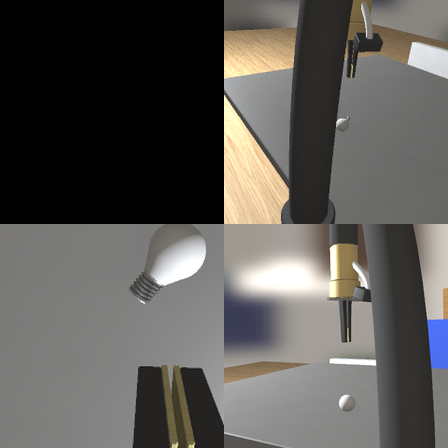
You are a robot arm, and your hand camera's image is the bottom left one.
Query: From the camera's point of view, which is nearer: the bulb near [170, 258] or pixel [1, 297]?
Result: the bulb near [170, 258]
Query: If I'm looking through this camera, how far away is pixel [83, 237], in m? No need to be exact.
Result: around 0.23 meters
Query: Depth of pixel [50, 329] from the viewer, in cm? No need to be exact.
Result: around 26 centimeters
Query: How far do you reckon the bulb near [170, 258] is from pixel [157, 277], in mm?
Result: around 16 millimeters
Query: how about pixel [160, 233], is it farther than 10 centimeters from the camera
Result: yes
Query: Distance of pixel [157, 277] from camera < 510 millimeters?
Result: yes
